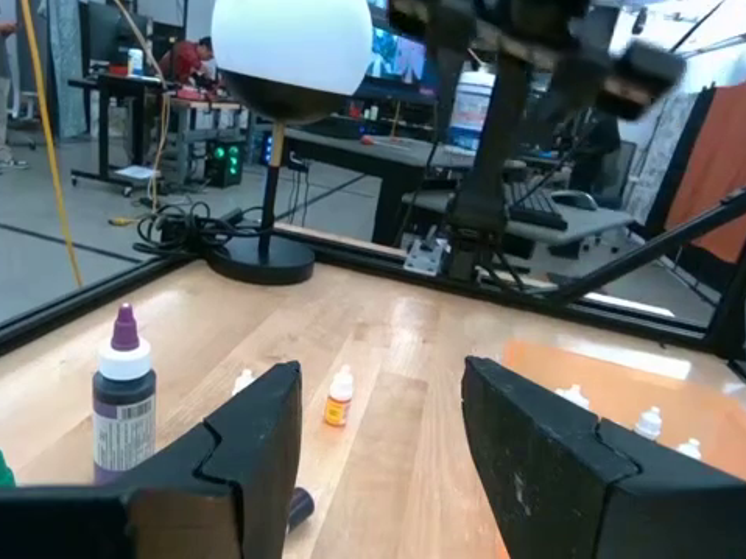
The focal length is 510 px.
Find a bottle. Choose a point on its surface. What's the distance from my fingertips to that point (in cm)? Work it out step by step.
Where the fingertips would meet: at (378, 372), depth ≈ 11.0 cm
Bottle: at (125, 382), depth ≈ 27.6 cm
Forward = object depth − fingertip depth = 27.6 − 11.0 = 16.6 cm
Right of the fingertips ≈ -12.3 cm
Down from the fingertips ≈ 3.5 cm
Distance = √(forward² + right² + down²) = √(16.6² + (-12.3)² + 3.5²) = 21.0 cm
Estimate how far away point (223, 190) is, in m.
4.82
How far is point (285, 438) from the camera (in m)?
0.09
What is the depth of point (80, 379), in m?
0.41
